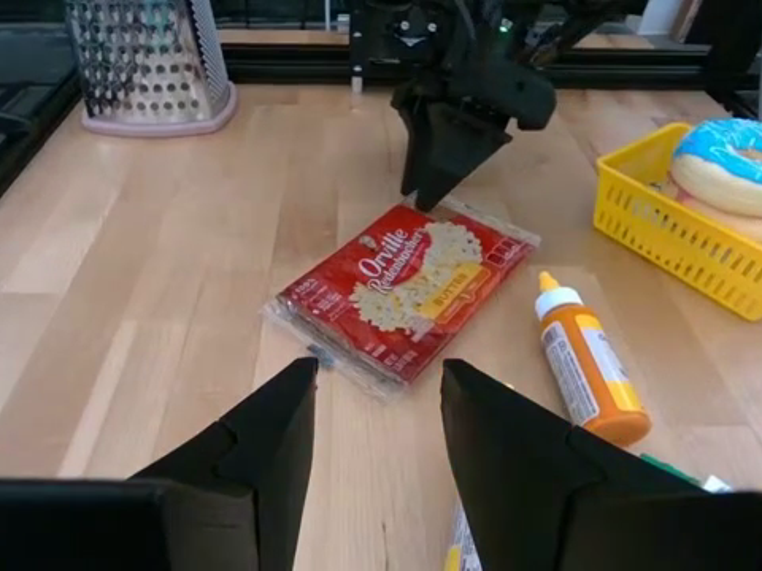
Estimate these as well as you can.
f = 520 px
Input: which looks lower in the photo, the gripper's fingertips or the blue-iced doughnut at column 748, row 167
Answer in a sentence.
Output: The gripper's fingertips are lower in the photo.
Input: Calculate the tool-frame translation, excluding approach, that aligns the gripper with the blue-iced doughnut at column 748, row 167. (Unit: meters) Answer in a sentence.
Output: The in-plane displacement from the gripper axis to the blue-iced doughnut at column 748, row 167 amounts to 0.244 m to the right and 0.020 m up.
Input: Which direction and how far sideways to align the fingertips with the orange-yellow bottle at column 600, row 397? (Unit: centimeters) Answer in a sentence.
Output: The horizontal offset in the image from the tool tip to the orange-yellow bottle at column 600, row 397 is 12.8 cm to the right.
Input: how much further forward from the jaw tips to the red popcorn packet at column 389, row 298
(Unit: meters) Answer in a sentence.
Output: In the gripper's forward direction, the gap from the tips to the red popcorn packet at column 389, row 298 measures 0.220 m.
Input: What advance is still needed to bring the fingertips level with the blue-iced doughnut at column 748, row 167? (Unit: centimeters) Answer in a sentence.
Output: In the gripper's forward direction, the gap from the tips to the blue-iced doughnut at column 748, row 167 measures 22.1 cm.
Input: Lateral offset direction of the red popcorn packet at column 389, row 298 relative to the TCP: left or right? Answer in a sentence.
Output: Compared with the jaws, the red popcorn packet at column 389, row 298 is off to the right.
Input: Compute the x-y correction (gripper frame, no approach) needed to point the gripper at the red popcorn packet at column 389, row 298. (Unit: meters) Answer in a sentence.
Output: To center the red popcorn packet at column 389, row 298 on the tool axis, the gripper moves 0.029 m to the right and 0.065 m down.
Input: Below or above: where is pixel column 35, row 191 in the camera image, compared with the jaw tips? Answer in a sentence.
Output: In the camera image, pixel column 35, row 191 is above the jaw tips.
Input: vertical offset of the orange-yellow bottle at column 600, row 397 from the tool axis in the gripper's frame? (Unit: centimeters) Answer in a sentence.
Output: The TCP, moving up or down in the gripper's frame to center on the orange-yellow bottle at column 600, row 397, needs to go 8.5 cm down.
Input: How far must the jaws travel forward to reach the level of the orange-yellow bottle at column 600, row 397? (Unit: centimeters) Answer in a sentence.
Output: The orange-yellow bottle at column 600, row 397 lies ahead of the gripper tips, along the gripper axis, by 13.0 cm.
